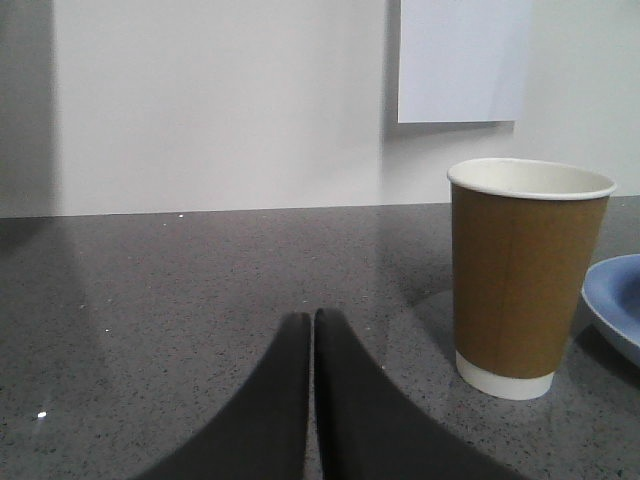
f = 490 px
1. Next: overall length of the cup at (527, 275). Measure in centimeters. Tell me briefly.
Looks like 14.9cm.
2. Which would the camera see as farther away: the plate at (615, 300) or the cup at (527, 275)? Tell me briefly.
The plate is more distant.
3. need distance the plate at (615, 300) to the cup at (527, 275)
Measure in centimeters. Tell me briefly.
I get 18.4cm.
